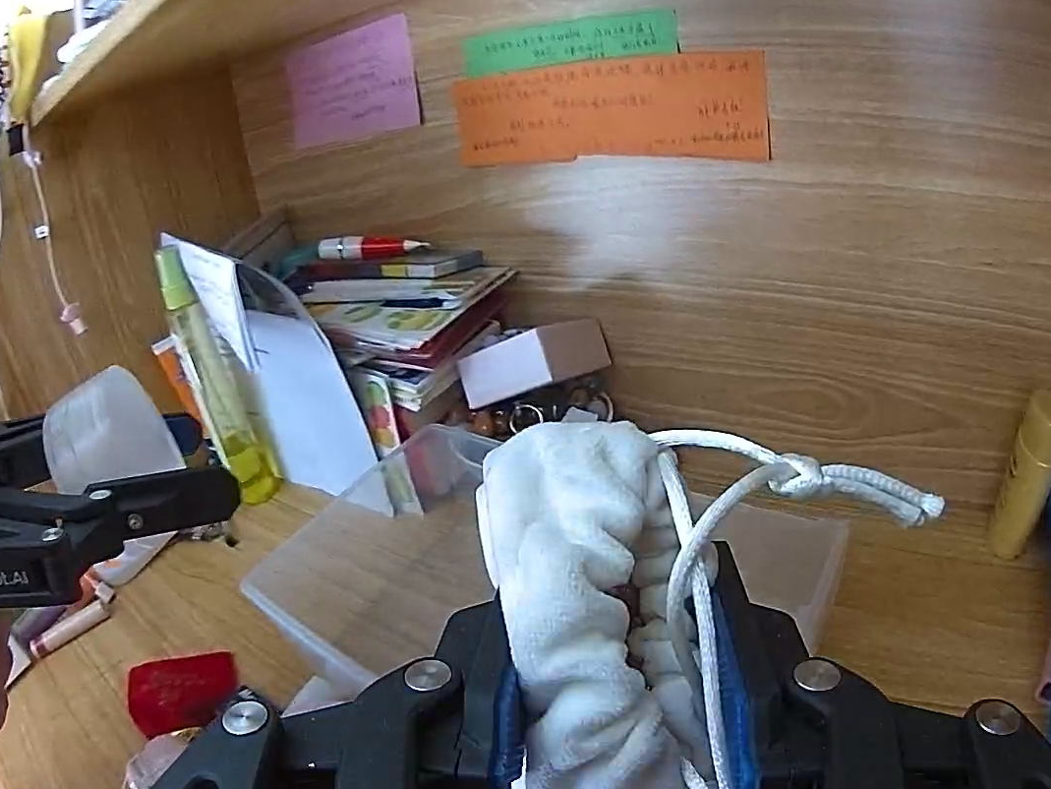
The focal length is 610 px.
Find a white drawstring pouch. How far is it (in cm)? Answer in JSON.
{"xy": [588, 527], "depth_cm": 10.0}
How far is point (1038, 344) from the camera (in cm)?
28.8
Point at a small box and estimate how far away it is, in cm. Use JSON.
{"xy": [566, 349], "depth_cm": 37.6}
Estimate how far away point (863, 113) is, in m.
0.27
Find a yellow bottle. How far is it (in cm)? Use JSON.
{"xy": [1042, 438], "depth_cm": 26.5}
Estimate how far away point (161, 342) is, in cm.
41.3
